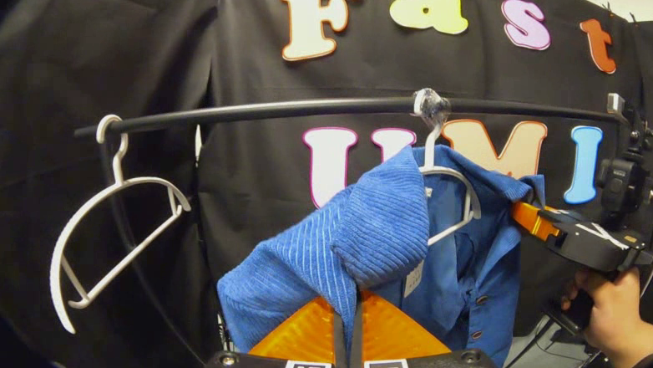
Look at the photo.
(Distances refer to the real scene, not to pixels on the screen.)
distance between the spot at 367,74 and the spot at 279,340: 71 centimetres.
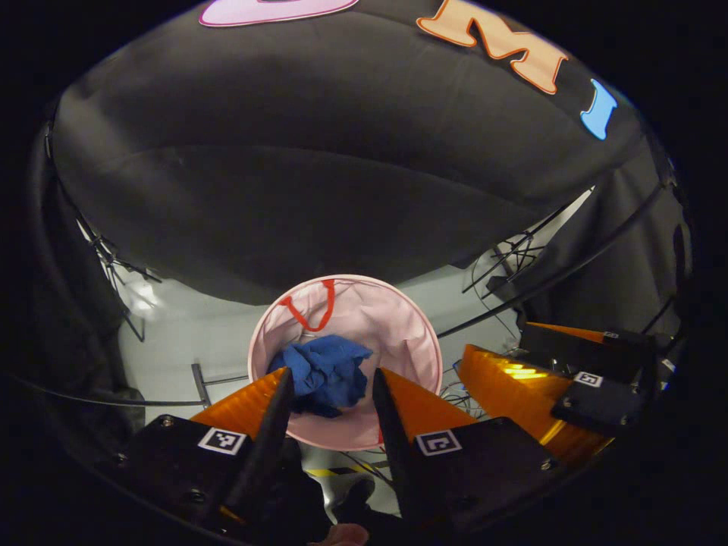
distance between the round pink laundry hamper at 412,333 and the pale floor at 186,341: 85 centimetres.
